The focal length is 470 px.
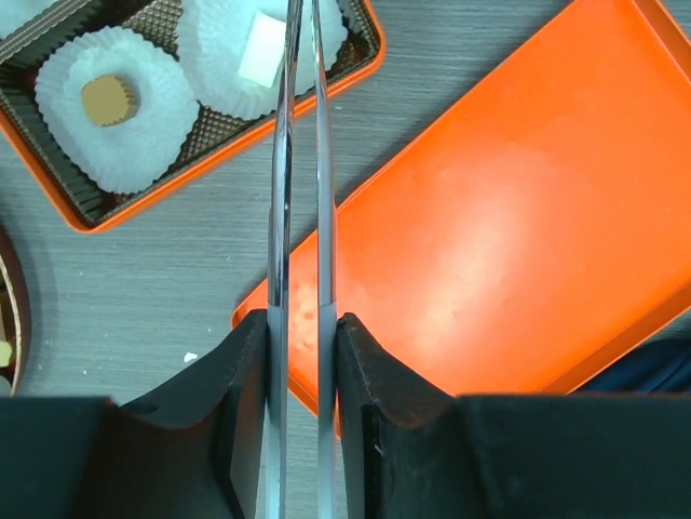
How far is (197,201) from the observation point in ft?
1.01

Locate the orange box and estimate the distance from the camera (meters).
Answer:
(219,124), 0.275 meters

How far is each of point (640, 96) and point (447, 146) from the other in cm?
12.1

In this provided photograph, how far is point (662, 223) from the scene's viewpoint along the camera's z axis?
1.065 feet

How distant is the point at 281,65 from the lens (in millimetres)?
268

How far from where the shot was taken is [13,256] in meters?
0.30

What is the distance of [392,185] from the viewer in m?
0.31

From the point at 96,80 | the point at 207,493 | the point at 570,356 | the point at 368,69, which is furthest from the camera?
the point at 570,356

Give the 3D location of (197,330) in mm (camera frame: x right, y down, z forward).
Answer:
(-108, 51, 331)

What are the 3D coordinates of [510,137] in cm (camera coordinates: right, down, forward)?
(10.4, -7.7, 30.6)

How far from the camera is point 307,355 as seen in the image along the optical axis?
1.109 ft

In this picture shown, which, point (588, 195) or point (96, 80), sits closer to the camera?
point (96, 80)

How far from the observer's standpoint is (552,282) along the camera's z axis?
0.33 metres

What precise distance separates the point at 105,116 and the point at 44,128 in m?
0.04

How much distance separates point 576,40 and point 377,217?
0.16 metres

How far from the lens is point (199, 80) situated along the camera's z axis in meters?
0.27

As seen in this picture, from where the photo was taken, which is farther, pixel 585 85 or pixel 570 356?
pixel 570 356

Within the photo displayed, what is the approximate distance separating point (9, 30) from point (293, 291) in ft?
0.77
